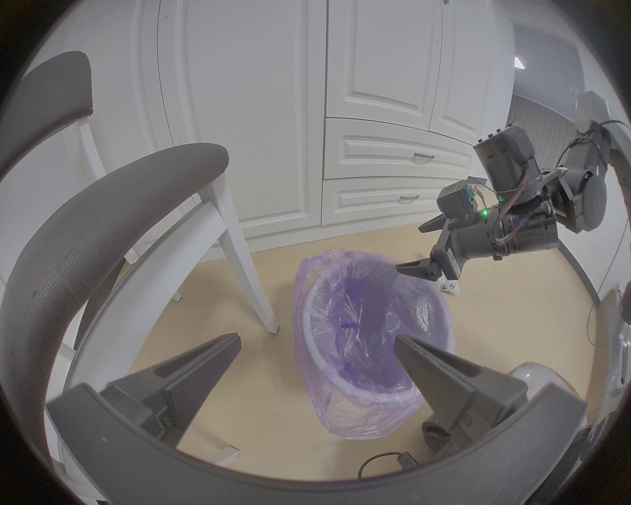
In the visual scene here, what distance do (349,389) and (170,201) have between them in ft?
0.773

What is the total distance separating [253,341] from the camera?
41.3 cm

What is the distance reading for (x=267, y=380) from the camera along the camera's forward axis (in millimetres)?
345

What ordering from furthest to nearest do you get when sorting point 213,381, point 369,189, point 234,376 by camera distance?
1. point 369,189
2. point 234,376
3. point 213,381

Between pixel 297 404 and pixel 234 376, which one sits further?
pixel 234 376

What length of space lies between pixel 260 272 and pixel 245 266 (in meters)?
0.363

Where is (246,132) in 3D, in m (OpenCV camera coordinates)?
(-0.172, -0.305, 0.356)

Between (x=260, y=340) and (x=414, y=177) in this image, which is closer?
(x=260, y=340)

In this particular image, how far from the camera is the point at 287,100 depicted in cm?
32.8

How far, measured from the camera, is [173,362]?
0.049 meters

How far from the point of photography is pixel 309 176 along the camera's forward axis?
49.2cm

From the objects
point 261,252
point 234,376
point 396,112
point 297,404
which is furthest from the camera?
point 261,252

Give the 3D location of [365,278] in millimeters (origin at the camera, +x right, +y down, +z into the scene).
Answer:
(90, 46, 295)

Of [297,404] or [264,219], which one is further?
[264,219]

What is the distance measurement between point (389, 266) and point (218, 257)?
0.609 m

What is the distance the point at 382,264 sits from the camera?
287mm

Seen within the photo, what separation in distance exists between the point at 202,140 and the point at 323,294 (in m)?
0.463

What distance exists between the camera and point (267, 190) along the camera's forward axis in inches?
19.18

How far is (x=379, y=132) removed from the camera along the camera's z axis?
0.435 metres

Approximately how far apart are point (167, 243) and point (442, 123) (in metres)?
0.831

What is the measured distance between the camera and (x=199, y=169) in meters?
0.107

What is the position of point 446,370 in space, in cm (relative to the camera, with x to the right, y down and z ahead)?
(5.2, 4.6, 4.8)

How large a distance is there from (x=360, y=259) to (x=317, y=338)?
0.503 feet
